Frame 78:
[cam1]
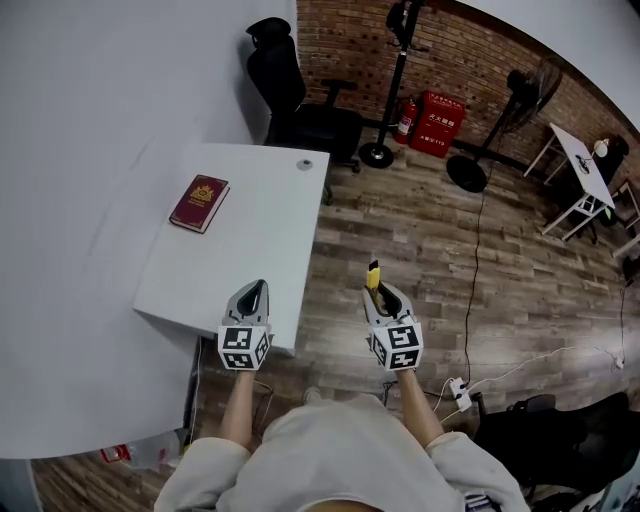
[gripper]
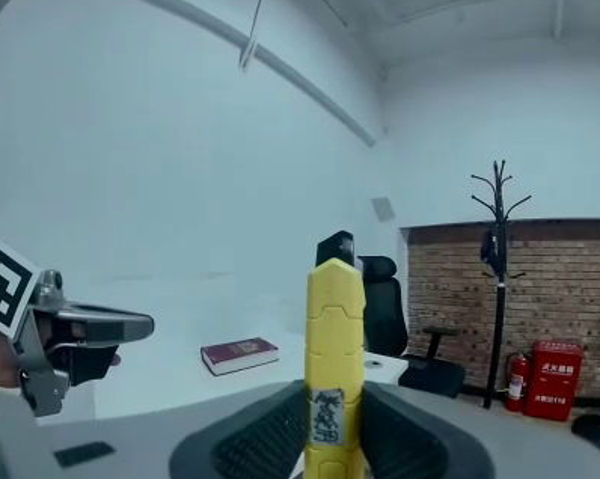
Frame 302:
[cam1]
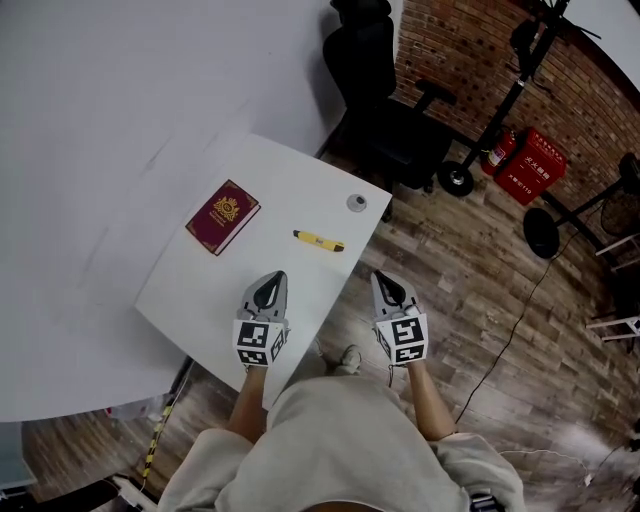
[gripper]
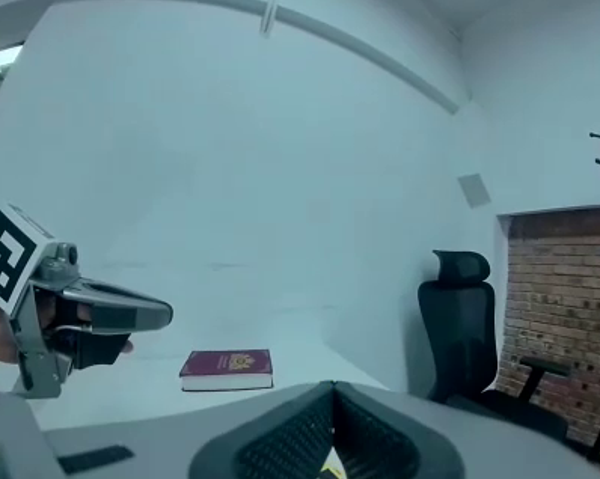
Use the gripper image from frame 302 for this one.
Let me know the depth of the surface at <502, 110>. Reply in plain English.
I'd estimate 1.09 m.
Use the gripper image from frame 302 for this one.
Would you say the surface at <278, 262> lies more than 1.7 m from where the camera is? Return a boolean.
False
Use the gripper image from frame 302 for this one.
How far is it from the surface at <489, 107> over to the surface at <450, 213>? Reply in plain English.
0.91 m or so.
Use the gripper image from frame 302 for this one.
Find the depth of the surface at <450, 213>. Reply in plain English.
The surface at <450, 213> sits about 1.18 m away.
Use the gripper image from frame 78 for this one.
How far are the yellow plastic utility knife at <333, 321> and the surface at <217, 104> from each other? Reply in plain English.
~1.10 m
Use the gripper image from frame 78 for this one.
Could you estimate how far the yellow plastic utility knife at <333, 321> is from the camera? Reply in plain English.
It's about 0.10 m away.
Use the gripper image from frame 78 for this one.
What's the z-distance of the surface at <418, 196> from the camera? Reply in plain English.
It's 1.76 m away.
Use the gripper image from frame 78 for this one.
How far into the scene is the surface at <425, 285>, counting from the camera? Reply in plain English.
The camera is 1.78 m from the surface at <425, 285>.
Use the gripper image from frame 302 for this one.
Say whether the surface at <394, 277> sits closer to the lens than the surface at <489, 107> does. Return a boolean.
True
